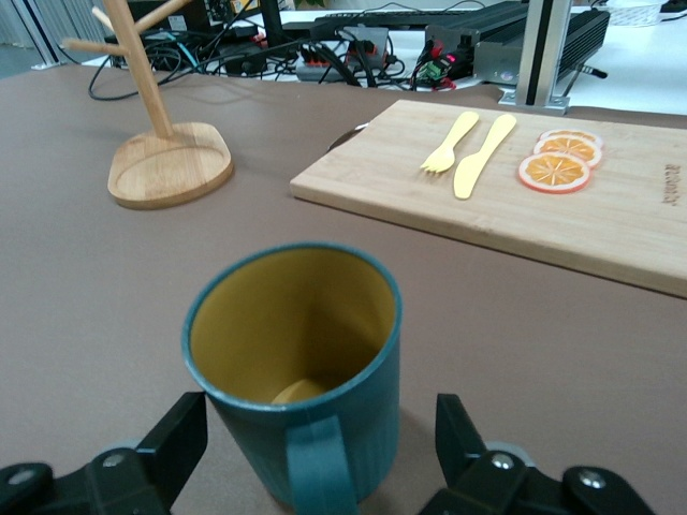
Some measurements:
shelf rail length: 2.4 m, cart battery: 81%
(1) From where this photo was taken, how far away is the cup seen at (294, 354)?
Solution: Approximately 8.8 inches
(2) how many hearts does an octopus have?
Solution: An octopus has three hearts.
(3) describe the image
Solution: A gripper camera view of a brown table holding a mug, a wooden peg stand and a cutting board with a toy-like fork, knife and orange slices, with cables and electronics behind.
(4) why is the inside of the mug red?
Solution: The inside of the mug isn't red, it's a mustard yellow.
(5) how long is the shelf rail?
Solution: 2.4 m
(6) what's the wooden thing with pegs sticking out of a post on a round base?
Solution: It looks like a wooden mug rack.
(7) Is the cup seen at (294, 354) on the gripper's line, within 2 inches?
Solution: Yes
